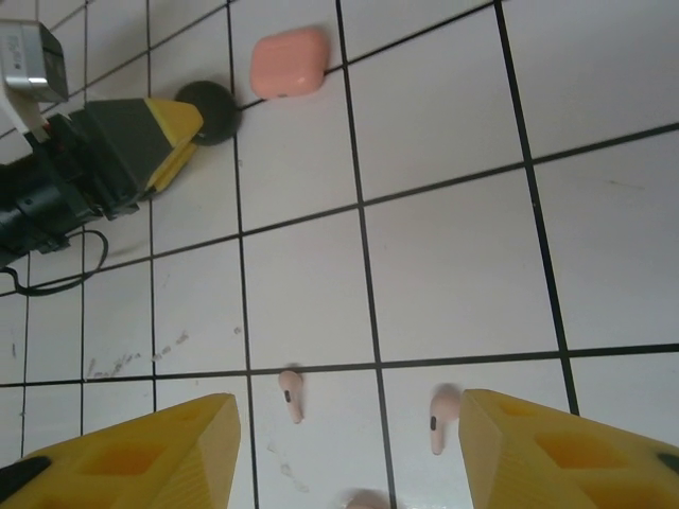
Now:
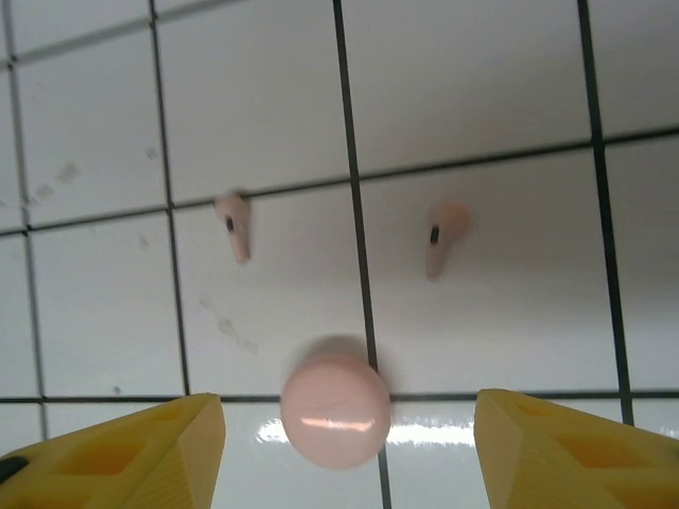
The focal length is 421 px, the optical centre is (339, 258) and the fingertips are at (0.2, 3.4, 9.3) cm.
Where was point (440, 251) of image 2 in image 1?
[440, 433]
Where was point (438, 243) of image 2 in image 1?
[436, 429]
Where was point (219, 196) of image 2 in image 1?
[281, 369]
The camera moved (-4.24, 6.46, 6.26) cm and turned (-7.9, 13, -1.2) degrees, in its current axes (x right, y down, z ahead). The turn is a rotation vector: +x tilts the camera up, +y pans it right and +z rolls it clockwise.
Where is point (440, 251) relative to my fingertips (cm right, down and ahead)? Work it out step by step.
Same point in image 1: (440, 433)
Lens distortion: small
Corrected for the turn = (440, 433) rotated by (7.9, -13, 1.2) degrees = (337, 365)
Parallax in y = 365 - 251 = 114 px
Pixels from centre = 365 - 258 = 107 px
Depth = (focal length · move down - pixels from centre · move ahead) / parallax = (421 · 6.46 - 107 · 6.26) / 114 = (2719.66 - 669.82) / 114 = 2049.84 / 114 = 18.0 cm
Right of the camera = (x - centre x) · depth / focal length = (440 - 339) · 18.0 / 421 = 4.3 cm
Down from the camera = (y - centre y) · depth / focal length = (251 - 258) · 18.0 / 421 = -0.3 cm
Offset = (right, down, depth) - fingertips = (4.3, -0.3, 18.0) - (0.2, 3.4, 9.3) = (4.1, -3.7, 8.7) cm
Between the fingers? no
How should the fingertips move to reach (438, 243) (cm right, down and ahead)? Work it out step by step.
Same point in image 1: (436, 429)
Lens distortion: small
Corrected for the turn = (436, 429) rotated by (7.9, -13, 1.2) degrees = (334, 362)
Parallax in y = 362 - 243 = 119 px
Pixels from centre = 362 - 258 = 104 px
Depth = (focal length · move down - pixels from centre · move ahead) / parallax = (421 · 6.46 - 104 · 6.26) / 119 = (2719.66 - 651.04) / 119 = 2068.62 / 119 = 17.4 cm
Right of the camera = (x - centre x) · depth / focal length = (438 - 339) · 17.4 / 421 = 4.1 cm
Down from the camera = (y - centre y) · depth / focal length = (243 - 258) · 17.4 / 421 = -0.6 cm
Offset = (right, down, depth) - fingertips = (4.1, -0.6, 17.4) - (0.2, 3.4, 9.3) = (3.9, -4.0, 8.1) cm
Between the fingers? no
